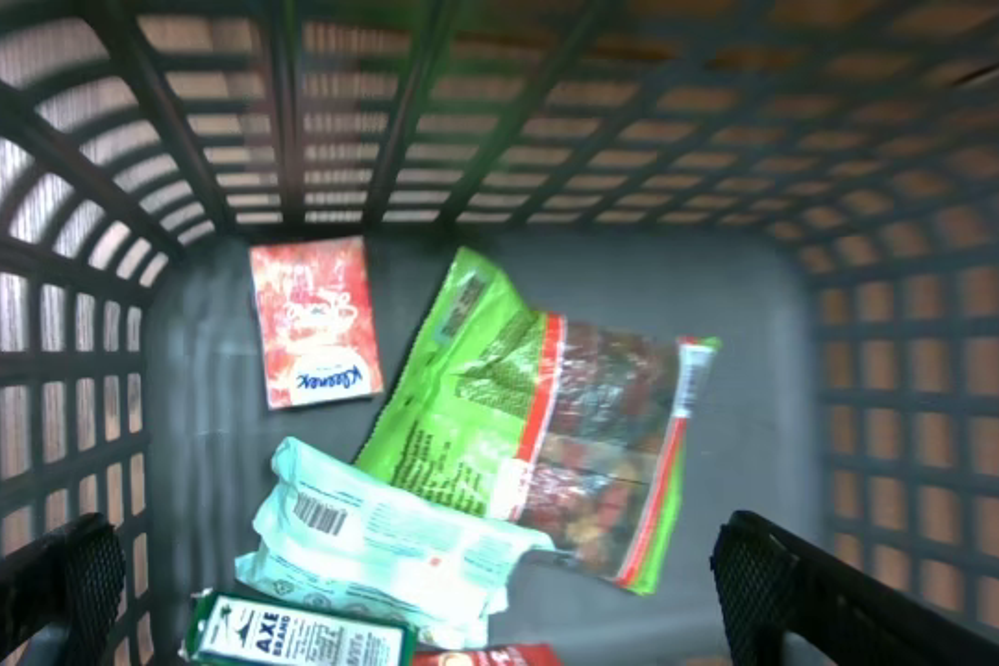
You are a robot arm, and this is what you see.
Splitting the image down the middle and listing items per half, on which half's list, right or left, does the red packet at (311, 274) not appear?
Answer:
right
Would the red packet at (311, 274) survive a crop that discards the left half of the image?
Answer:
no
